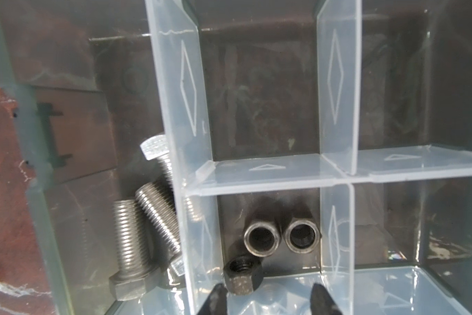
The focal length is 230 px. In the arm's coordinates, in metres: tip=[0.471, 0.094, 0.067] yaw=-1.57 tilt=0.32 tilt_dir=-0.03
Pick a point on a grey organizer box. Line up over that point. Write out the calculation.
Grey organizer box: pixel (39, 204)
Where the gripper would land: (269, 244)
Error right in the image: about -0.096 m
Error up in the image: about 0.033 m
Image right, in the arm's axes = (cos(yaw), sin(yaw)) = (cos(-1.57), sin(-1.57)) = (0.001, -1.000)
Image up, in the arm's axes = (-sin(yaw), cos(yaw)) = (1.000, 0.001)
Move = error right * image right + error up * image up = -0.096 * (0.001, -1.000) + 0.033 * (1.000, 0.001) = (0.033, 0.096) m
New position = tip + move = (0.471, 0.094) + (0.033, 0.096) = (0.504, 0.190) m
Length of the move = sqrt(0.033^2 + 0.096^2) = 0.102 m
Already lined up (within 0.02 m)? 0.102 >= 0.02, so no
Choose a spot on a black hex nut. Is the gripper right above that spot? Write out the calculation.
Black hex nut: pixel (242, 275)
Where the gripper would land: (269, 244)
Error right in the image: about -0.015 m
Error up in the image: about -0.015 m
Image right, in the arm's axes = (cos(yaw), sin(yaw)) = (cos(-1.57), sin(-1.57)) = (0.001, -1.000)
Image up, in the arm's axes = (-sin(yaw), cos(yaw)) = (1.000, 0.001)
Move = error right * image right + error up * image up = -0.015 * (0.001, -1.000) + (-0.015) * (1.000, 0.001) = (-0.015, 0.015) m
New position = tip + move = (0.471, 0.094) + (-0.015, 0.015) = (0.456, 0.109) m
Length of the move = sqrt((-0.015)^2 + 0.015^2) = 0.021 m
Lined up (within 0.02 m)? 0.021 >= 0.02, so no
